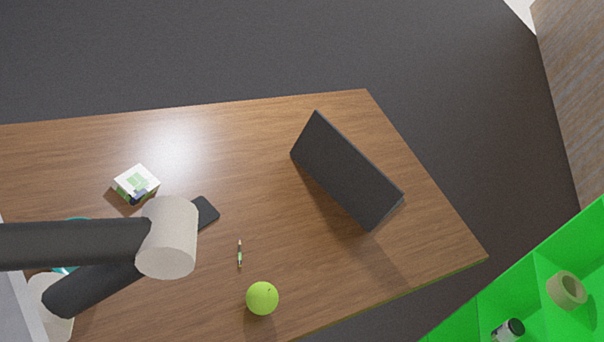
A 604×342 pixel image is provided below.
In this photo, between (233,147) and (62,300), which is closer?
(62,300)

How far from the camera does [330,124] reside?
66.34 inches

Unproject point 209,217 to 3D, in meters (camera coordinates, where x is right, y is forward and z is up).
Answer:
(-0.224, 1.564, -0.113)

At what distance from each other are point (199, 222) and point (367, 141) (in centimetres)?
72.3

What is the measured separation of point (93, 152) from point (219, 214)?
0.34 metres

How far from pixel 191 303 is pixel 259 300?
5.88 inches

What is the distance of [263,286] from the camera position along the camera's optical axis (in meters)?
1.44

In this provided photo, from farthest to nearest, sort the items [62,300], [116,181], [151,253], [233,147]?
[233,147] > [116,181] > [62,300] > [151,253]

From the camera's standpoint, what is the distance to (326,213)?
1769 millimetres

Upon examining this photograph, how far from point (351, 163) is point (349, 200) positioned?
0.12m

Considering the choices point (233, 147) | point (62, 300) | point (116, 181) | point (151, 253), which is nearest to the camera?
point (151, 253)

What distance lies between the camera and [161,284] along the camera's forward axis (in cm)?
139.9

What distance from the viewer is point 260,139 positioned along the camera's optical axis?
183.8 centimetres

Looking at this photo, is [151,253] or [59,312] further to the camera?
[59,312]

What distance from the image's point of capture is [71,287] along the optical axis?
98.4 centimetres

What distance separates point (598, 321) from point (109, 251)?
1.57 metres

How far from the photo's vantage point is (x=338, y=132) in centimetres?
167.9

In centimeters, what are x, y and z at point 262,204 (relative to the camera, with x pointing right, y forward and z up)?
(-10.3, 168.1, -8.8)

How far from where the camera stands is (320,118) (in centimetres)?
169.7

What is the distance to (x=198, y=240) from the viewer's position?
151.8 centimetres

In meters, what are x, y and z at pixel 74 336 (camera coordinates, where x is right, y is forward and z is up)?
(-0.437, 1.242, -0.318)

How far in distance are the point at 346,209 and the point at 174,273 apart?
0.94 meters
